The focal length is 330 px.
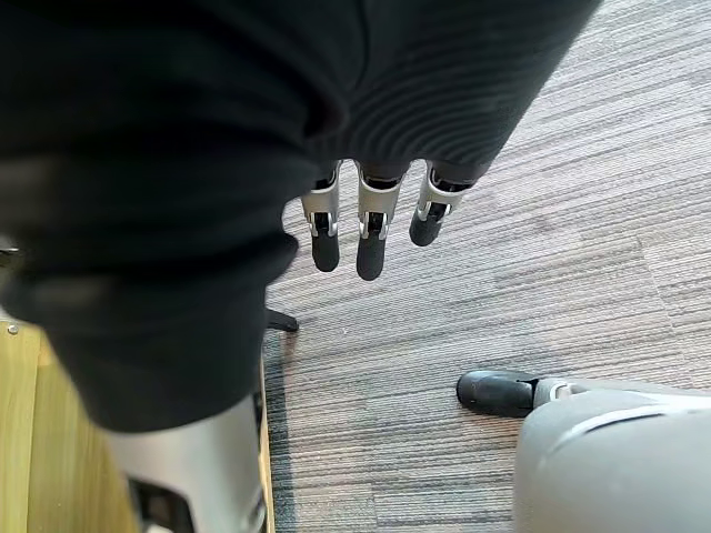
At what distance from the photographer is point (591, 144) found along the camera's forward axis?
0.55 m

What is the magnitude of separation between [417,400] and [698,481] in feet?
1.54

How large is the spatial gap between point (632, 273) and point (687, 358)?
0.13 metres

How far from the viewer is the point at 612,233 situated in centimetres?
51.1

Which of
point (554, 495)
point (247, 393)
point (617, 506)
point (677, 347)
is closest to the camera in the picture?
point (247, 393)

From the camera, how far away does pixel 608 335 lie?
48.7 cm

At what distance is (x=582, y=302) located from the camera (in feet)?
1.66

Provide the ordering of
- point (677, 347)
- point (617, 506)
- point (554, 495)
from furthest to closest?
point (677, 347), point (554, 495), point (617, 506)

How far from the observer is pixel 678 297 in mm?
470

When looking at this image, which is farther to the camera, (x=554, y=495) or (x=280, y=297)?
(x=280, y=297)

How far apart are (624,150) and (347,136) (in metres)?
0.66

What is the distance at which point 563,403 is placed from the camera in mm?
201

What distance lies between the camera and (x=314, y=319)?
64.1cm

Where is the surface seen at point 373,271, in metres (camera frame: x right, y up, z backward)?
(0.016, 0.006, -0.203)

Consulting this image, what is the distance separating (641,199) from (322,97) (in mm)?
653

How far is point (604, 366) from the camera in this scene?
48.0 cm

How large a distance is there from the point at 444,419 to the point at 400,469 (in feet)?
0.35

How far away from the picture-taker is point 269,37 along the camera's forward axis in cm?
3.7

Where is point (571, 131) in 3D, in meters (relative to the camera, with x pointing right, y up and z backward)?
(0.376, 0.251, -0.560)

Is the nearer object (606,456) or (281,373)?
(606,456)

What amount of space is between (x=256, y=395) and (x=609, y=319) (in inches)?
23.09

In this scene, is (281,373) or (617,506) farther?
(281,373)

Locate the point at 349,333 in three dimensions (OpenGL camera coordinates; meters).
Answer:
(0.004, -0.096, -0.611)
